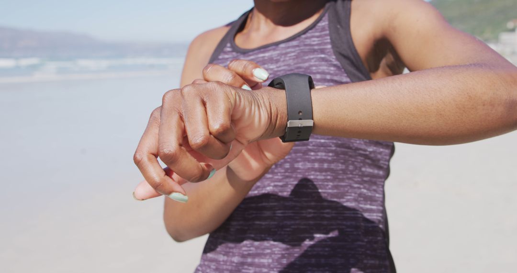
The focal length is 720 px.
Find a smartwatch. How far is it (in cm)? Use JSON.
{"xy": [297, 105], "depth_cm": 63.4}
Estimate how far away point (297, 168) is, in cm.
83.4
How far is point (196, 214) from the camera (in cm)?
85.0
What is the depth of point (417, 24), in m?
0.752
